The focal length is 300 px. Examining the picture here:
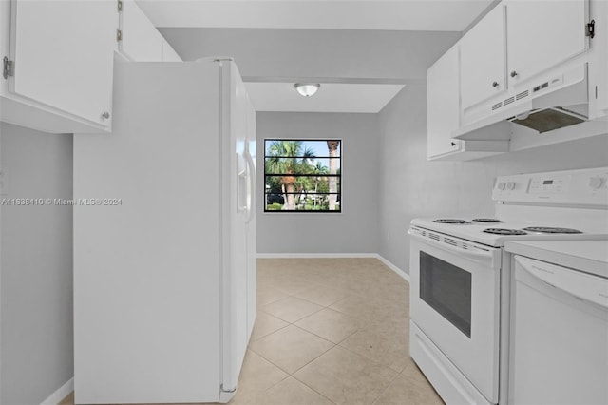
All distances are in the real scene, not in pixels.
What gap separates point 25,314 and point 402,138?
4131 mm

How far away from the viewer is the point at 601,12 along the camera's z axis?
1119 mm

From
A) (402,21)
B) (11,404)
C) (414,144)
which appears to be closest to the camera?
(11,404)

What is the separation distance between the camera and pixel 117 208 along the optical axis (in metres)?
1.51

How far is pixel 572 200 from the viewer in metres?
1.46

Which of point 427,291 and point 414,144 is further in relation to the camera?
point 414,144

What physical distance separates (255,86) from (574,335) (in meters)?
4.08

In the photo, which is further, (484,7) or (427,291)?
(484,7)

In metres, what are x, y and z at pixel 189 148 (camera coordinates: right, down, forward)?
(-0.58, -0.27, 1.52)

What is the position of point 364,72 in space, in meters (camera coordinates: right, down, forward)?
(0.54, -1.17, 2.69)

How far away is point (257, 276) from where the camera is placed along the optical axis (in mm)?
4145

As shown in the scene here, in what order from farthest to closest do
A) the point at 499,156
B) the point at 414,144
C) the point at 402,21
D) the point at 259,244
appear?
the point at 259,244, the point at 414,144, the point at 402,21, the point at 499,156

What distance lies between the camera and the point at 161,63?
1521mm

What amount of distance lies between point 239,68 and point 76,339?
7.47ft

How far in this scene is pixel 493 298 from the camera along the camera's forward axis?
3.83ft

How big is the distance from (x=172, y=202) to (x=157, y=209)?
85 mm

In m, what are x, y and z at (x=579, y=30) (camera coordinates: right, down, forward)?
(1.11, -0.69, 1.20)

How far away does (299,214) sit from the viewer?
17.8ft

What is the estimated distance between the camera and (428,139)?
8.19ft

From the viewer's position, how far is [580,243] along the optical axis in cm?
103

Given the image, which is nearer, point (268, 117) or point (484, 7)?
point (484, 7)

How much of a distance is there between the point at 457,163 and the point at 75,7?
2819mm

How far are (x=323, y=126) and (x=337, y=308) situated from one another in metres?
3.46
